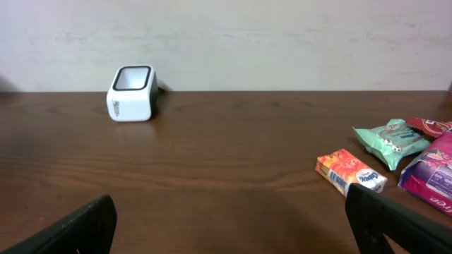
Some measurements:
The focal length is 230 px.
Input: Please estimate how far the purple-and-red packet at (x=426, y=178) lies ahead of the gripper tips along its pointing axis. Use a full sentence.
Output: Depth-wise, along the approach, the purple-and-red packet at (x=426, y=178) lies in front of the fingers by 162mm.
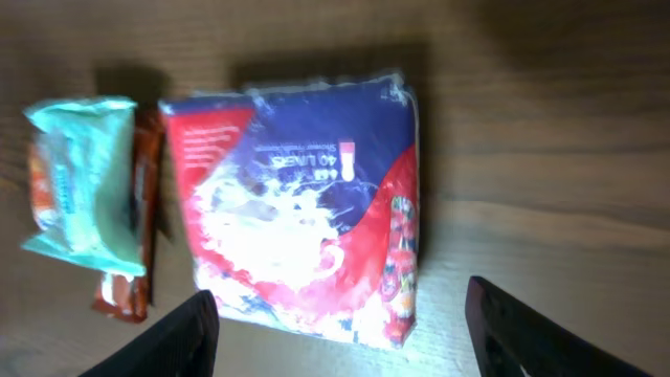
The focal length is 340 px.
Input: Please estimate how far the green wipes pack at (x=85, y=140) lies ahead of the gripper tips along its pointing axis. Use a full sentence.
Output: Depth-wise, along the approach, the green wipes pack at (x=85, y=140) lies in front of the fingers by 124mm.
